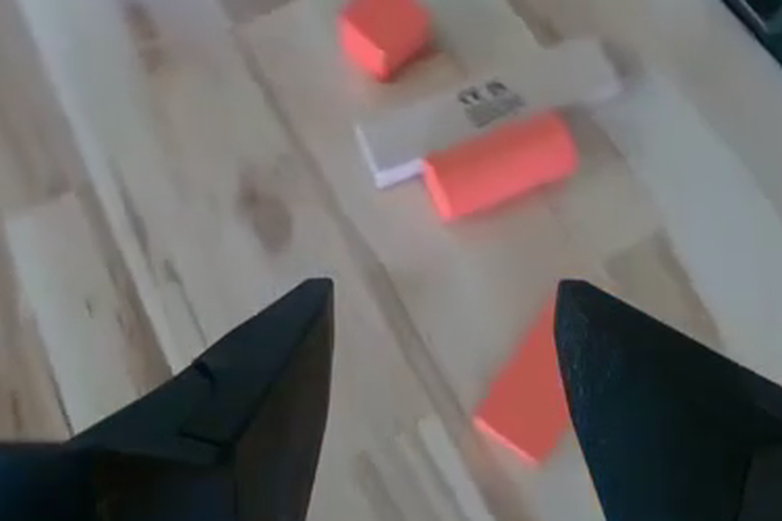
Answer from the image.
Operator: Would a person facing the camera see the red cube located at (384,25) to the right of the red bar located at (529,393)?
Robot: yes
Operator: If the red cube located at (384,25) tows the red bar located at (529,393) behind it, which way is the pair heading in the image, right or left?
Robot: left
